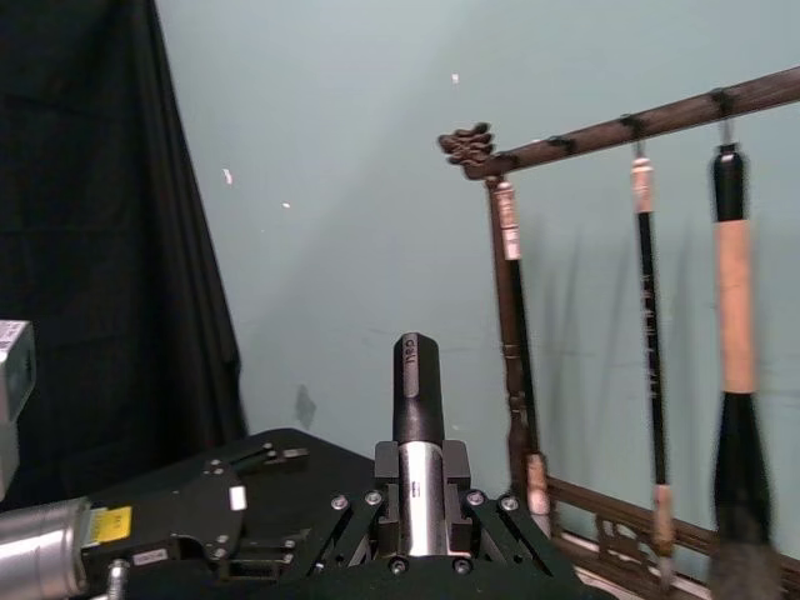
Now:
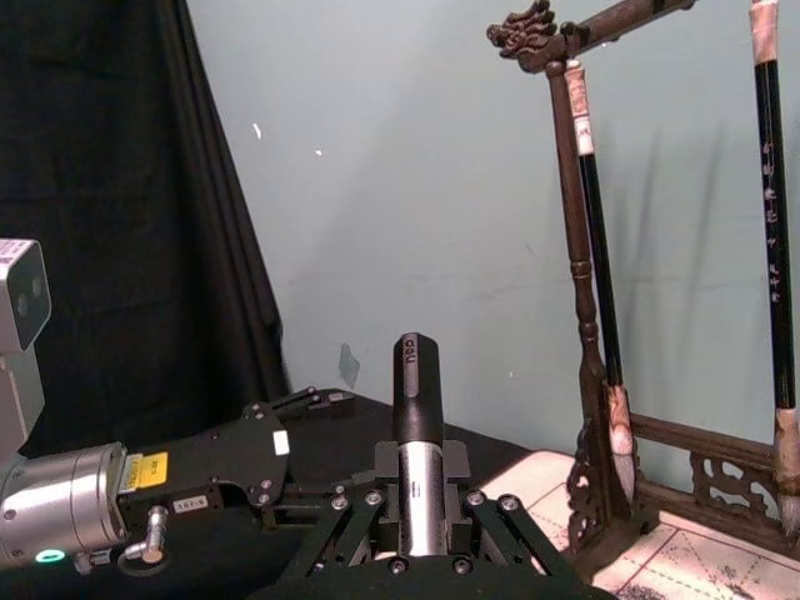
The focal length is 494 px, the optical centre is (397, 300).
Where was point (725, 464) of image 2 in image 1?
[621, 526]
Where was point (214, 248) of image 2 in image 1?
[177, 285]
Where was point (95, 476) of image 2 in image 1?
[62, 531]
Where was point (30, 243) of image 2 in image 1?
[23, 324]
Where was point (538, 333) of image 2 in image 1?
[479, 391]
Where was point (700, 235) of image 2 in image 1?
[614, 320]
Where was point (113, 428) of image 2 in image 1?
[61, 463]
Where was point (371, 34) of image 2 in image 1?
[340, 107]
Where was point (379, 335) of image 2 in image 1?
[335, 380]
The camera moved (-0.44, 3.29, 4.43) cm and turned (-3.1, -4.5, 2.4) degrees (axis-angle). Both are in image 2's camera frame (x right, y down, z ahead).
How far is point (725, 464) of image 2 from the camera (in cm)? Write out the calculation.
Same point in image 1: (621, 526)
Lens distortion: small
Without the rotation = (621, 526) rotated by (3.1, 4.5, -2.4) degrees = (673, 492)
Parallax in x = 673 - 725 = -52 px
Pixels from centre = 673 - 397 = 276 px
Depth = (focal length · move right - pixels from centre · move ahead) / parallax = (494 · (-0.44) - 276 · 4.43) / (-52) = (-217.36 - 1222.68) / (-52) = -1440.04 / (-52) = 27.7 cm
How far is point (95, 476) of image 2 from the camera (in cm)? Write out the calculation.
Same point in image 1: (62, 531)
Lens distortion: small
Without the rotation = (62, 531) rotated by (3.1, 4.5, -2.4) degrees = (131, 501)
Parallax in x = 131 - 95 = 36 px
Pixels from centre = 131 - 397 = -266 px
Depth = (focal length · move right - pixels from centre · move ahead) / parallax = (494 · (-0.44) - (-266) · 4.43) / 36 = (-217.36 - (-1178.38)) / 36 = 961.02 / 36 = 26.7 cm
